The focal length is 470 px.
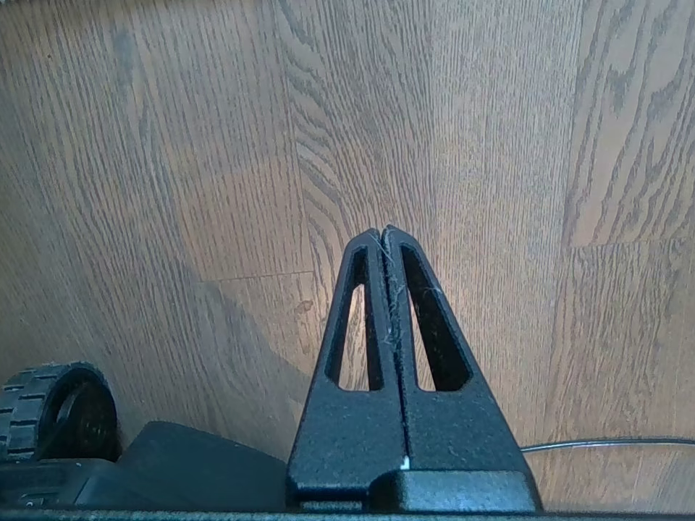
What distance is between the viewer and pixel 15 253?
0.472 meters

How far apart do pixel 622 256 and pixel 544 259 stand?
0.256 ft

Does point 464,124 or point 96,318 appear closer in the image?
point 464,124

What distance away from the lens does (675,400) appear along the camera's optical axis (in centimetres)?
53.9

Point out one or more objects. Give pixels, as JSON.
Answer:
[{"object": "thin black cable", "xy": [661, 440]}]

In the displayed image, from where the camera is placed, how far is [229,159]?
0.433m

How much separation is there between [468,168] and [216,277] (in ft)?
0.896

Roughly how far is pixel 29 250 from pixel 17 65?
7.01 inches

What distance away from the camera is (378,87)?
0.405 m

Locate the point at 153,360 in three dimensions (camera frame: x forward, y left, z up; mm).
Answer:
(523, 220, -114)

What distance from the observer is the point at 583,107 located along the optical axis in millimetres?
410

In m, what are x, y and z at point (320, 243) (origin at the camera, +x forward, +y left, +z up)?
(0.464, 0.028, 0.017)

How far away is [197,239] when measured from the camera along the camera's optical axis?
0.464 meters

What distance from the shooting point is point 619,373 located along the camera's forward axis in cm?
52.0

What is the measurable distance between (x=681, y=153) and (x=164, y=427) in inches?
23.24

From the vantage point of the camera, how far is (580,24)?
384mm

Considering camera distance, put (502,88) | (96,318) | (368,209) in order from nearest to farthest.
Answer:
(502,88) < (368,209) < (96,318)

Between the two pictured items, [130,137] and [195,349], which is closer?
[130,137]
